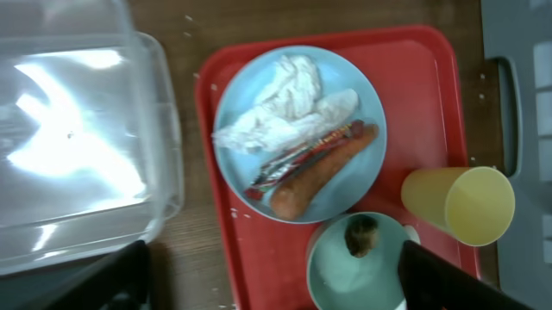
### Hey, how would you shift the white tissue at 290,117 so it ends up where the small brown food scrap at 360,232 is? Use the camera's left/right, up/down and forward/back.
right: 77 mm, down: 121 mm, forward: 20 mm

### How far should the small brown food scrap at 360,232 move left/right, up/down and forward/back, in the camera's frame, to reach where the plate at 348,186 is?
left: 11 mm, up: 48 mm, forward: 13 mm

